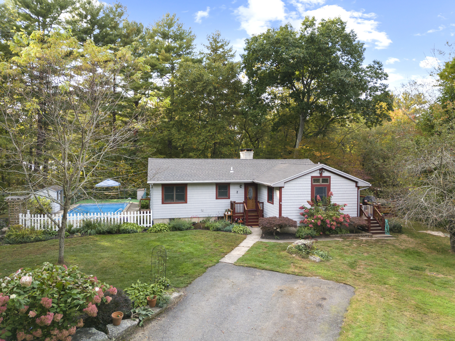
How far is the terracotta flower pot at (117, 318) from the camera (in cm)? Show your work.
Opposite edges: (117, 311), (117, 325)
Actual size ≈ 29.6 cm
Size in the image = 325 - 311 = 14 px
Focal length ≈ 250 px
Depth = focal length × actual size / size in the image = 250 × 29.6 / 14 = 528.6 cm
